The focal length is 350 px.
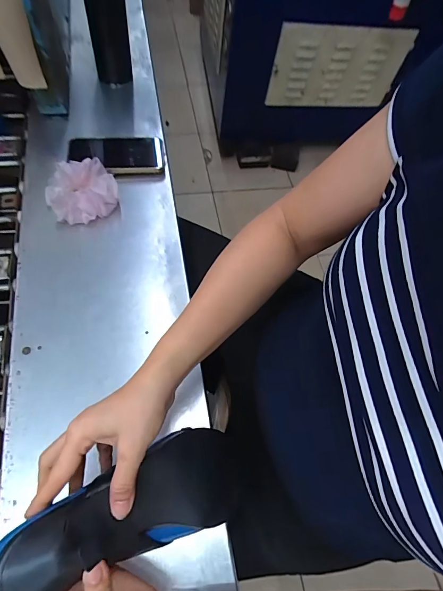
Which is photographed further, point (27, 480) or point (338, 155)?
point (27, 480)

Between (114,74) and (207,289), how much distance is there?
592 millimetres

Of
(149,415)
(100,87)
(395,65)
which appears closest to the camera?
(149,415)

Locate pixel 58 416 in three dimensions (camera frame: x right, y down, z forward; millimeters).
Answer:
(-199, 148, 426)

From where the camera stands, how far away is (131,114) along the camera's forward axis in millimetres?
704

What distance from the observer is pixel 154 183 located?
0.62 meters

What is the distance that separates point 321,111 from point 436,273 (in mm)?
1738

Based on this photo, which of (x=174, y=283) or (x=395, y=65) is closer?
(x=174, y=283)

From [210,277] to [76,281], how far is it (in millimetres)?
263

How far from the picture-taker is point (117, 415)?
292 mm

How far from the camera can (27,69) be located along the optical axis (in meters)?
0.55

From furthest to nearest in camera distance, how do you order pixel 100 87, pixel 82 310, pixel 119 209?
1. pixel 100 87
2. pixel 119 209
3. pixel 82 310

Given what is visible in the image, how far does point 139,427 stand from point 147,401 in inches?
0.84

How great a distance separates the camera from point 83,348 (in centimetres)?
47.4

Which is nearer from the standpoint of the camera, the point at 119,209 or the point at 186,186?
the point at 119,209

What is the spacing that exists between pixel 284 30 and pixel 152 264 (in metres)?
1.35

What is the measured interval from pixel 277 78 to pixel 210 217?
678 millimetres

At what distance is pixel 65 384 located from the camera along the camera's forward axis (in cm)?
44.4

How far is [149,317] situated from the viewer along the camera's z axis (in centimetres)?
50.3

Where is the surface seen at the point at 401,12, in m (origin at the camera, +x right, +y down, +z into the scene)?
(0.683, -1.075, 1.325)

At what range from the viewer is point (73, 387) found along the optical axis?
444mm

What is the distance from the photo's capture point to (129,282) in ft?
1.74

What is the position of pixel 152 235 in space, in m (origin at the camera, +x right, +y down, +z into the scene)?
(-0.111, -0.098, 0.564)
